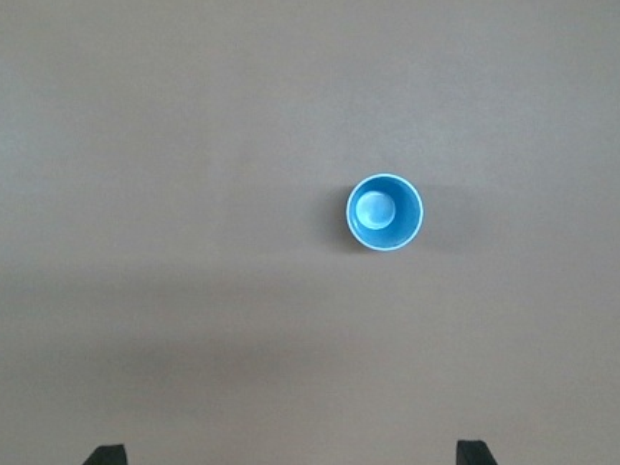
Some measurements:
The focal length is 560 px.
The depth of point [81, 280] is 69.4 cm.
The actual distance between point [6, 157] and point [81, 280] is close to 17.4 cm.
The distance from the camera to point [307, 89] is 66.6 cm.
